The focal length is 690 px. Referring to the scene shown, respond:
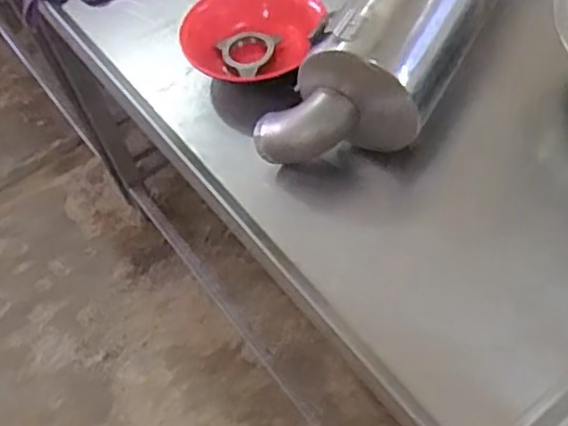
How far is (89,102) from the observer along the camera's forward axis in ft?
5.208

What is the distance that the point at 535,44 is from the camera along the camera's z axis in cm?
91.8

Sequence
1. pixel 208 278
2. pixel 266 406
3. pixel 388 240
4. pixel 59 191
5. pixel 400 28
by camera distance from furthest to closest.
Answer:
pixel 59 191 → pixel 208 278 → pixel 266 406 → pixel 388 240 → pixel 400 28

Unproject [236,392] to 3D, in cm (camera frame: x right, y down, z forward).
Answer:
(-9.8, 37.1, 143.5)

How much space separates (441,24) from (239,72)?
25.0cm

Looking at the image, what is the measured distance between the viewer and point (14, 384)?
148.6 centimetres

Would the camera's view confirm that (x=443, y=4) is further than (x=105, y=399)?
No

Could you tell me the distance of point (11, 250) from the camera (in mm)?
1680

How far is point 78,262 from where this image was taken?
1664 millimetres

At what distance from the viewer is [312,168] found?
30.42 inches

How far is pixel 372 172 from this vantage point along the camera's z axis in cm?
77.3

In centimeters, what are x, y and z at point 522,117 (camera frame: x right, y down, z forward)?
(30.3, -12.1, 86.5)

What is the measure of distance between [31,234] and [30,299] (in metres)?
0.179

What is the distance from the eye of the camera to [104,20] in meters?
0.960

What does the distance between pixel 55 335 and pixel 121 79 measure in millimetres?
879

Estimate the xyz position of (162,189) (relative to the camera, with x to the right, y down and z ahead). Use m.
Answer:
(-0.292, -0.057, 1.671)

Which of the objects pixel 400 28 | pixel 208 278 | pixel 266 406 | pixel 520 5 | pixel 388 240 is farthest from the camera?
pixel 208 278

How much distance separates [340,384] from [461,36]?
0.887 meters

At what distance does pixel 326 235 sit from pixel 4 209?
4.079 ft

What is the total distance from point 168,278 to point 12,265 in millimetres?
381

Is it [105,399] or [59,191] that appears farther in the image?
[59,191]

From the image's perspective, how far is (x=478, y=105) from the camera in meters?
0.877

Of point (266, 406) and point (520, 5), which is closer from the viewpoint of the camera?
point (520, 5)
